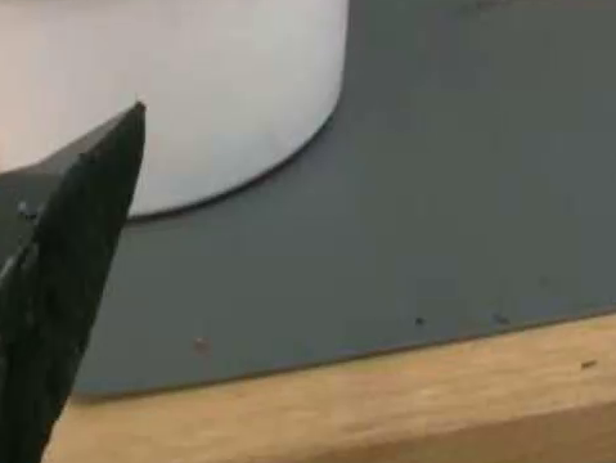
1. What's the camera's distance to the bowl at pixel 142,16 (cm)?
As far as I can tell, the bowl at pixel 142,16 is 22.4 centimeters from the camera.
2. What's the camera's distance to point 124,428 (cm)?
As far as I can tell, point 124,428 is 20.8 centimeters from the camera.
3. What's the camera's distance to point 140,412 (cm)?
As far as I can tell, point 140,412 is 21.1 centimeters from the camera.
